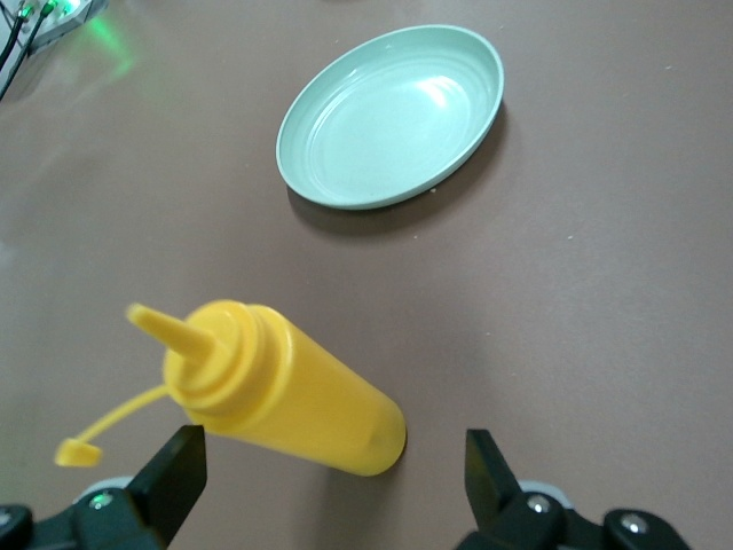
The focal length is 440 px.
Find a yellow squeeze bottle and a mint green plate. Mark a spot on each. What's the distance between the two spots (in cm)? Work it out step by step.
Yellow squeeze bottle: at (250, 378), depth ≈ 13.3 cm
Mint green plate: at (403, 108), depth ≈ 38.4 cm
Gap in the image plane ≈ 18.9 cm
Depth gap = 38.4 - 13.3 = 25.1 cm
Distance = √(gap in the image plane² + depth gap²) = √(18.9² + 25.1²) = 31.4 cm
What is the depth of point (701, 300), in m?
0.231
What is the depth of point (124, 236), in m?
0.471
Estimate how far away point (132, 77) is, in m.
0.664
